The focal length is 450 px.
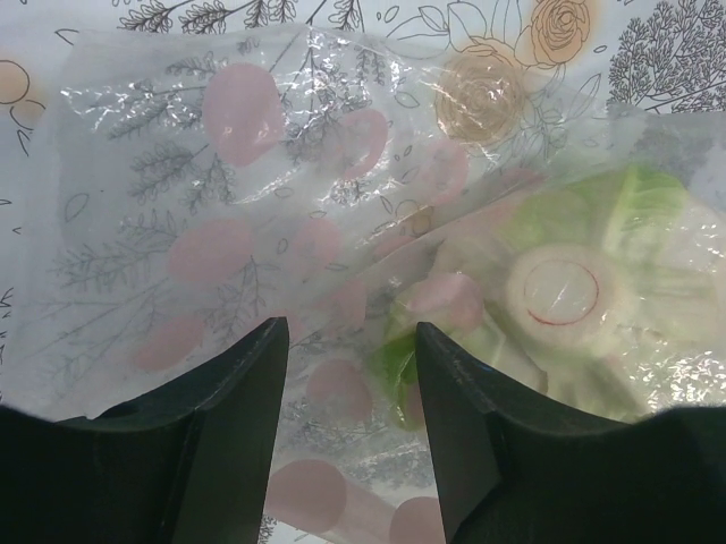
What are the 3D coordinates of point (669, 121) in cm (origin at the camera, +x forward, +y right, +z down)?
(20.1, 14.5, -7.1)

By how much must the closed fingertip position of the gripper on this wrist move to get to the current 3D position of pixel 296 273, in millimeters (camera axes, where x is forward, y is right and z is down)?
(27, -21, -19)

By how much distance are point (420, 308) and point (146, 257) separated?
0.329 ft

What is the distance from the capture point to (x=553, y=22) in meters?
0.168

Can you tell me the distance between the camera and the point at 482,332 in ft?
0.528

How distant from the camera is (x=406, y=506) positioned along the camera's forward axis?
247 mm

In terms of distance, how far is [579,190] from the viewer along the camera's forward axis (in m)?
0.163

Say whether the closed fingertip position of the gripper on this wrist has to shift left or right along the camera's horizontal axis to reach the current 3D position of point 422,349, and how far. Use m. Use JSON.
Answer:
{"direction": "right", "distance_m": 0.021}

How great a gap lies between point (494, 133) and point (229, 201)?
0.352ft

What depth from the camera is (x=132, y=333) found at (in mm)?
167

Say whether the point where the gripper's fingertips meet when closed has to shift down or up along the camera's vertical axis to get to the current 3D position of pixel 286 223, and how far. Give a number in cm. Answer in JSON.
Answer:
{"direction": "up", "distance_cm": 3.8}

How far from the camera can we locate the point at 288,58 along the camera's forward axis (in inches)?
5.80

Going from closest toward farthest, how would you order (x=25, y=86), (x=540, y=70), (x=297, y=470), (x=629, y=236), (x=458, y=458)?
(x=458, y=458), (x=25, y=86), (x=629, y=236), (x=540, y=70), (x=297, y=470)

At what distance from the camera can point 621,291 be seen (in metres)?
0.149

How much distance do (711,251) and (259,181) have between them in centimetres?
15.8

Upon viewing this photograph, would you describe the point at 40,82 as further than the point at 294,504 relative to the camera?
No

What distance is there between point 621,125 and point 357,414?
175 mm

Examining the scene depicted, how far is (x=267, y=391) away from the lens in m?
0.116

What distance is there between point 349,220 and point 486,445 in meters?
0.118

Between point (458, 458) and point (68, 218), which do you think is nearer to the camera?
point (458, 458)

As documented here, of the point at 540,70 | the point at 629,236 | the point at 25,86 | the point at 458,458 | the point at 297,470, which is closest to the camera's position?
the point at 458,458

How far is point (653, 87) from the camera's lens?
192 mm

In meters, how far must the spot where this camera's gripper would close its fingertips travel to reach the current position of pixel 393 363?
0.032

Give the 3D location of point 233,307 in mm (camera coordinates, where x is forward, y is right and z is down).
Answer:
(175, -48, 12)

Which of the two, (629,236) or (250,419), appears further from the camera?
(629,236)

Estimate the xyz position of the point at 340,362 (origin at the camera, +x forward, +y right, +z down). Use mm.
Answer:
(196, -6, 38)

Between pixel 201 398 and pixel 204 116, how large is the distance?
0.337 ft
